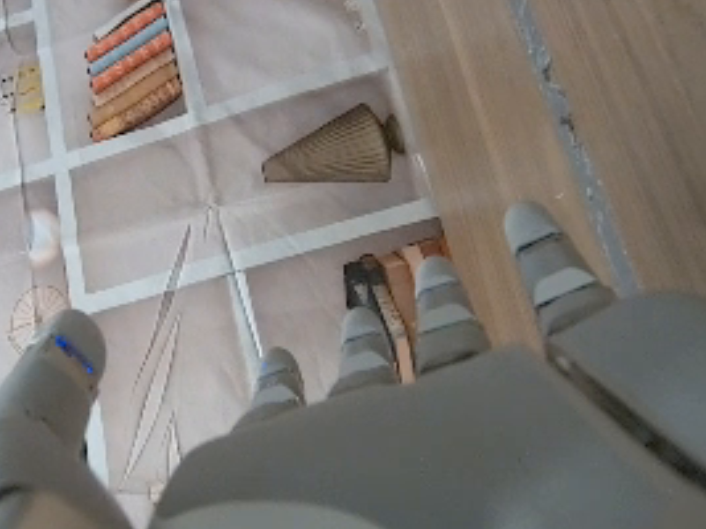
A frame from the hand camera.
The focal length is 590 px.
Question: What distance is the point at [432, 191] from the camera at, in cm? Leave out the unit.
Answer: 56.7

Question: What distance is the point at [292, 212] from the camera at, in cm? Leave out the unit.
Answer: 55.7

Question: What distance is the point at [358, 265] from the camera at, in cm? Leave out the unit.
Answer: 54.5

Question: What distance is the point at [638, 115] from the camera at, in cm? Leave out the unit.
Answer: 24.5

Question: What distance is the point at [321, 279] from the camera at, in cm? Leave out the unit.
Answer: 54.1

Question: What distance is the point at [654, 35] from the camera at, in cm? Leave out the unit.
Answer: 22.5

Question: Estimate how far the point at [432, 191] lies from the point at [292, 212] in the physical scene. [cm] Leave out the unit.
Answer: 12.8

Question: how about the point at [167, 93], is it farther than 120 cm from the camera
True or false?
Answer: false

